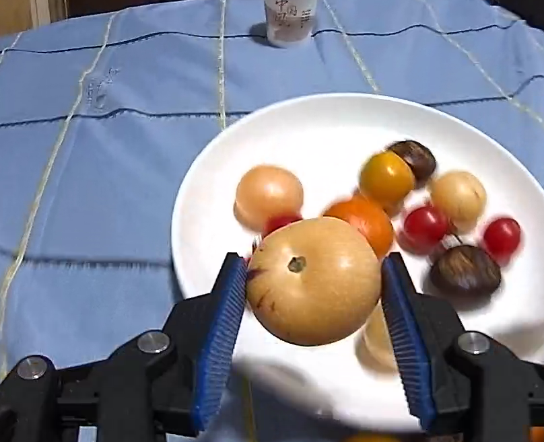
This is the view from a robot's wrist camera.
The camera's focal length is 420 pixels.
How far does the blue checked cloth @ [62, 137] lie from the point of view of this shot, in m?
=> 0.345 metres.
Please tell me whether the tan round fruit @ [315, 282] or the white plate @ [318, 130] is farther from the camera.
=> It would be the white plate.
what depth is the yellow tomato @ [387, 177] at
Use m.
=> Around 0.261 metres.
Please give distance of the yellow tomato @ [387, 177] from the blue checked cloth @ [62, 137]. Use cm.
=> 28.7 centimetres or so.
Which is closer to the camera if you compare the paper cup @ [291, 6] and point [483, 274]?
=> It's point [483, 274].
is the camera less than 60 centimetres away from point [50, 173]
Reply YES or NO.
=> YES
